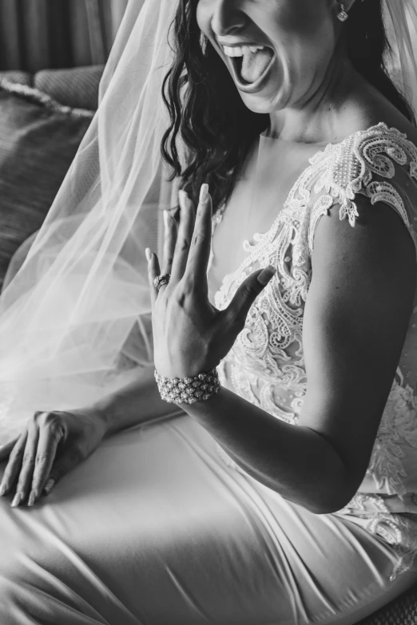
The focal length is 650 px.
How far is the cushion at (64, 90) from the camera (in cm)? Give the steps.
Opposite edges: (33, 86), (98, 86)
Physical span: about 17.3 cm
Apparent span = 98 - 33 = 65 px
Distance = focal length * physical span / apparent span = 650 * 17.3 / 65 = 173.0 cm
